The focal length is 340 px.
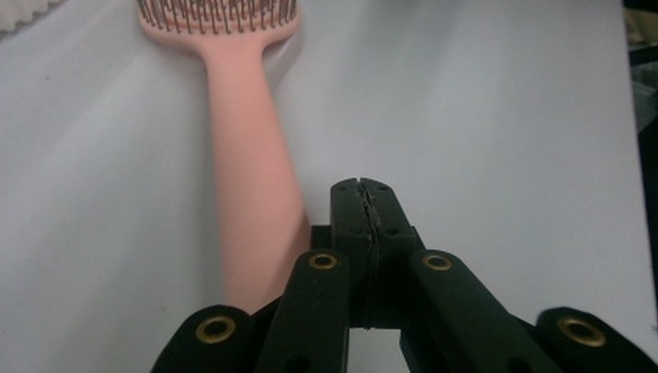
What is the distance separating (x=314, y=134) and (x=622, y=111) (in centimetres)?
16.8

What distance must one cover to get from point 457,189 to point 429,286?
3.62 inches

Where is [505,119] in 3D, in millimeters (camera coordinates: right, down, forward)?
(87, -33, 165)

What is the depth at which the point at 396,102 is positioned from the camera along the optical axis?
0.16 metres

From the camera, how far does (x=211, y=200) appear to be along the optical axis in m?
0.13

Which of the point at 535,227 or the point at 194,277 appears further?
the point at 535,227

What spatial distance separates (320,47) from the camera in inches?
6.60

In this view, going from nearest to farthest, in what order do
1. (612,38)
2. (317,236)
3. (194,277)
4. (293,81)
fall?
(317,236) → (194,277) → (293,81) → (612,38)

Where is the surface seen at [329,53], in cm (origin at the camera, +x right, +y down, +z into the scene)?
(0.0, -6.5, 16.7)

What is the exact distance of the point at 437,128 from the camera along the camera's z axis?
15.7 centimetres

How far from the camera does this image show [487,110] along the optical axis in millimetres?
166

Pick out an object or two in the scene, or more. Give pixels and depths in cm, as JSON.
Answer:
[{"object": "brush handle", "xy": [251, 170], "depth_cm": 9.9}]

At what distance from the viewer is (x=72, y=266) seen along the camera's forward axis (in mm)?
110

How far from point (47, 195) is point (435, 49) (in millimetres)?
184

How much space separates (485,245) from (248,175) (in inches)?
3.82

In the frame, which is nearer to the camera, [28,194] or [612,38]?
[28,194]

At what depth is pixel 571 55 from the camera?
193 millimetres

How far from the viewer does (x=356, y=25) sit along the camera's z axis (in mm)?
178
